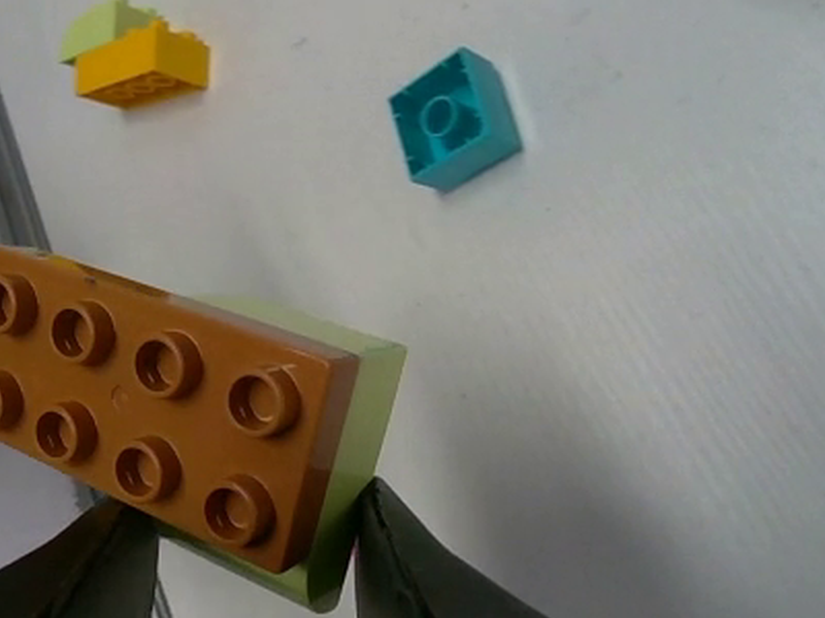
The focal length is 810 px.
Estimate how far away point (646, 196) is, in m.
0.237
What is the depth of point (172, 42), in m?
0.355
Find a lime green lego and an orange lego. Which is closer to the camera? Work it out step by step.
Lime green lego: pixel (108, 21), depth ≈ 37.4 cm
Orange lego: pixel (194, 410), depth ≈ 11.3 cm
Compare the depths: 11.3 < 37.4
Answer: orange lego
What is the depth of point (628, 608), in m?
0.243
